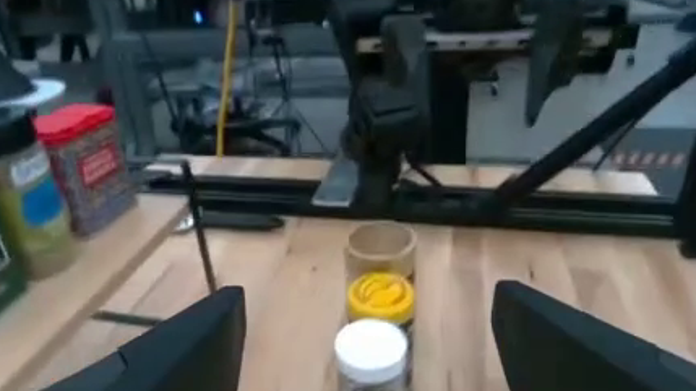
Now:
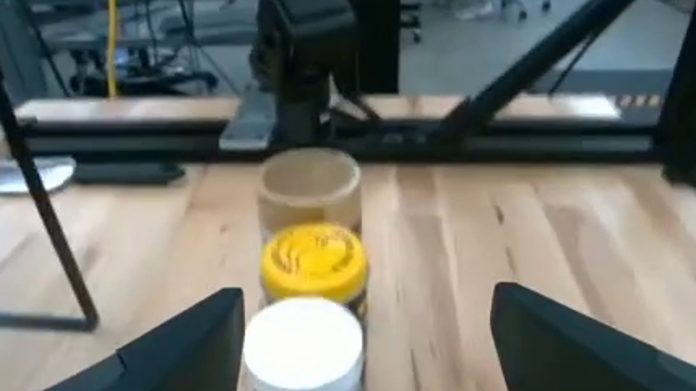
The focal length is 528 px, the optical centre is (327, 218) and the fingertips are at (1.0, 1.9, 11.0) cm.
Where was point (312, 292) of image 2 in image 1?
[378, 317]
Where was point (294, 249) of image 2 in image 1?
[368, 287]
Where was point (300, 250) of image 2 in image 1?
[373, 289]
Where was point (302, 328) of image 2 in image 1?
[369, 337]
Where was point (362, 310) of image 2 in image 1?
[410, 330]
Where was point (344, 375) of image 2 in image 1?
[393, 367]
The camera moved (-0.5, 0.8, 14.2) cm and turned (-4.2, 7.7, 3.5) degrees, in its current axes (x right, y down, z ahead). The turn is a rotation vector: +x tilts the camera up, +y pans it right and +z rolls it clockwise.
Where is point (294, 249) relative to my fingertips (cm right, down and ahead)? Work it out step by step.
In image 1: (368, 287)
Lens distortion: small
Corrected for the turn = (368, 287) rotated by (4.2, -7.7, -3.5) degrees = (300, 247)
Shift in x = 300 - 294 = 6 px, too small to triangulate
Depth ≈ 24.5 cm
Right of the camera = (x - centre x) × depth / focal length = (294 - 327) × 24.5 / 528 = -1.5 cm
Down from the camera = (y - centre y) × depth / focal length = (249 - 218) × 24.5 / 528 = 1.4 cm
Offset = (right, down, depth) - fingertips = (-1.5, 1.4, 24.5) - (1.0, 1.9, 11.0) = (-2.5, -0.5, 13.5) cm
Is that point where the fingertips would close? no
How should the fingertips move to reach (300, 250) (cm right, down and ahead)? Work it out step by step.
In image 1: (373, 289)
Lens distortion: small
Corrected for the turn = (373, 289) rotated by (4.2, -7.7, -3.5) degrees = (305, 249)
Shift in x = 305 - 300 = 5 px, too small to triangulate
Depth ≈ 24.3 cm
Right of the camera = (x - centre x) × depth / focal length = (300 - 327) × 24.3 / 528 = -1.2 cm
Down from the camera = (y - centre y) × depth / focal length = (250 - 218) × 24.3 / 528 = 1.5 cm
Offset = (right, down, depth) - fingertips = (-1.2, 1.5, 24.3) - (1.0, 1.9, 11.0) = (-2.2, -0.4, 13.3) cm
Is that point where the fingertips would close? no
